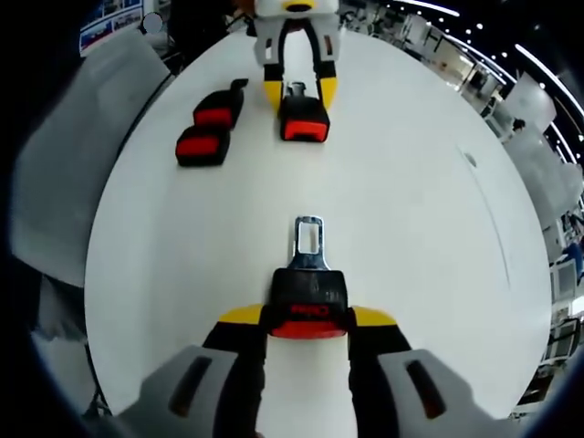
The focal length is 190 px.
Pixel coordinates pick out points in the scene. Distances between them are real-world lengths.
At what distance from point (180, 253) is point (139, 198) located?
8.6 cm

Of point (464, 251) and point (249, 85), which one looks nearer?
point (464, 251)

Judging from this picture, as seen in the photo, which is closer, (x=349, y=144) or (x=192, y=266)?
(x=192, y=266)

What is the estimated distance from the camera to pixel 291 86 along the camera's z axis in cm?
24.0

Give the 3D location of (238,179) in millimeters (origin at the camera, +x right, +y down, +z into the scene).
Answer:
(-56, -41, 172)

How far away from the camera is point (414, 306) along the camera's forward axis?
5.60 inches

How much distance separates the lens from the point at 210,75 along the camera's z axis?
10.50 inches

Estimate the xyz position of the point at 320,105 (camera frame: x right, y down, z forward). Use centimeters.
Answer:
(2.6, -13.4, 19.1)

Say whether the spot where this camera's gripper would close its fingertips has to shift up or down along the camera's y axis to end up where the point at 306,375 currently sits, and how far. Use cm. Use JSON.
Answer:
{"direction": "down", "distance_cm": 5.3}

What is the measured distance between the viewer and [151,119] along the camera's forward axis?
0.663 feet

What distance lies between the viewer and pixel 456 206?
7.91 inches

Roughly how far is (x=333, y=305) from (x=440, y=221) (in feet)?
0.570

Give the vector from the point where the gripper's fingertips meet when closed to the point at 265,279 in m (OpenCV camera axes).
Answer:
(-0.028, -0.019, 0.014)

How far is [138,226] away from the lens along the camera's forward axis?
0.456 ft

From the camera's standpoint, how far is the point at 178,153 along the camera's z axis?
14.9 cm

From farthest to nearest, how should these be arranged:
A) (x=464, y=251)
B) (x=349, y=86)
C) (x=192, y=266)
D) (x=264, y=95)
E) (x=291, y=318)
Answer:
(x=349, y=86) > (x=264, y=95) > (x=464, y=251) > (x=192, y=266) > (x=291, y=318)

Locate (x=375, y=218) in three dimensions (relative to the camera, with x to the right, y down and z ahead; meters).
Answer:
(0.073, -0.004, 0.173)

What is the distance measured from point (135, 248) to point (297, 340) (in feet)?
0.534

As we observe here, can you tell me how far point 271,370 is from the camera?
11.1 centimetres

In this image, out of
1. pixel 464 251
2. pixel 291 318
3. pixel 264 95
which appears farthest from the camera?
pixel 264 95

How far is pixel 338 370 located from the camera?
0.116 m

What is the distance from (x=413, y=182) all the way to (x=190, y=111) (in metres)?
0.314

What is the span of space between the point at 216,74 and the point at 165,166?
0.248m

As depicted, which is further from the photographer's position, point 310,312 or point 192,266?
point 192,266

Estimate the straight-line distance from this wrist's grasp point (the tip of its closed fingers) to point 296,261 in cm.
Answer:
3.7

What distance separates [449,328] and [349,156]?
0.730ft

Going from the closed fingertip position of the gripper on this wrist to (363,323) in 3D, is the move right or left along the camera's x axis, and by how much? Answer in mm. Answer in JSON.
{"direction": "right", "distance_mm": 29}
